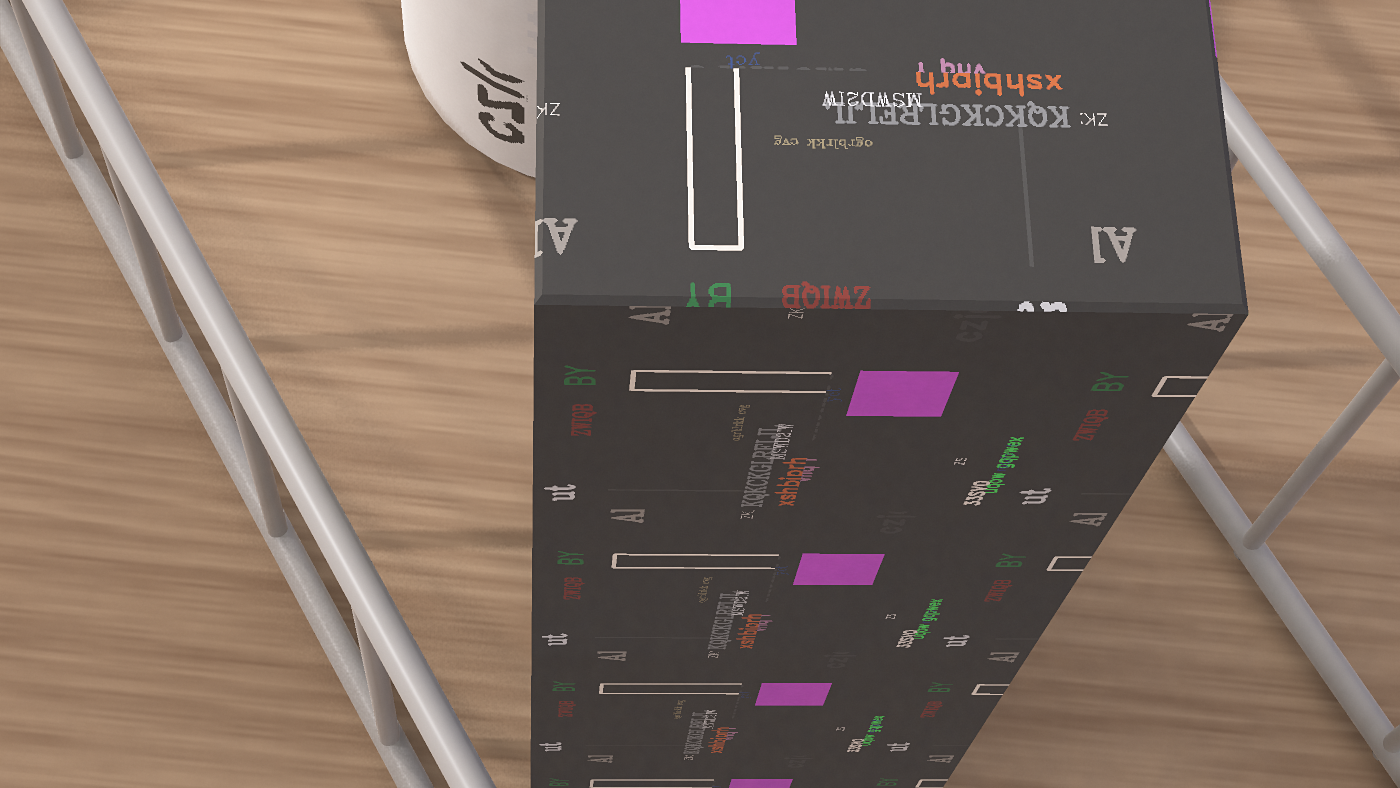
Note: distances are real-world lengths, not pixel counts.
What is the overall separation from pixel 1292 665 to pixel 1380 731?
0.021 metres

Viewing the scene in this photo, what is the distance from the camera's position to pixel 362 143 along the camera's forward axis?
48.6cm

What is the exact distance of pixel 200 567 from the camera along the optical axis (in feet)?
1.468

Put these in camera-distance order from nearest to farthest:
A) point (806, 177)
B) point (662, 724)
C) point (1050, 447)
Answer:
point (806, 177) → point (1050, 447) → point (662, 724)

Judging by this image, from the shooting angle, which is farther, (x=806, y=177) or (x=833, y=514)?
(x=833, y=514)

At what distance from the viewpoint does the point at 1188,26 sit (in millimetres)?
258

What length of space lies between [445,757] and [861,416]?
0.335 ft

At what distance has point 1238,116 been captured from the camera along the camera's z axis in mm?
390

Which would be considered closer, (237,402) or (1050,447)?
(1050,447)

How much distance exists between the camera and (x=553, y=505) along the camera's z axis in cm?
29.2

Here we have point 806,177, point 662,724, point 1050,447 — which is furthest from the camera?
point 662,724

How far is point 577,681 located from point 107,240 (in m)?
0.164

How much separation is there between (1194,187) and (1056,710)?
21.5 cm

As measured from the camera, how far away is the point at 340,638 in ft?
1.433

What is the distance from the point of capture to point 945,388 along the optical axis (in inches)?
10.27

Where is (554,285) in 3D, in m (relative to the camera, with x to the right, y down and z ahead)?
(-0.015, -0.011, 0.240)

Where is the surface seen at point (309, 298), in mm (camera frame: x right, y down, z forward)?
(-78, -19, 472)

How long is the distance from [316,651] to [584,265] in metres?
0.219

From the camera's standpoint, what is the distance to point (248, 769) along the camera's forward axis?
43.3cm

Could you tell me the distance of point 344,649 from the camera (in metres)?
0.436

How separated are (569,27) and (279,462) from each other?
0.409 ft

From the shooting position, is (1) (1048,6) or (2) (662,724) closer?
(1) (1048,6)

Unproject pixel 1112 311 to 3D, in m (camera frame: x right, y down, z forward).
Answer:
(0.043, -0.009, 0.244)
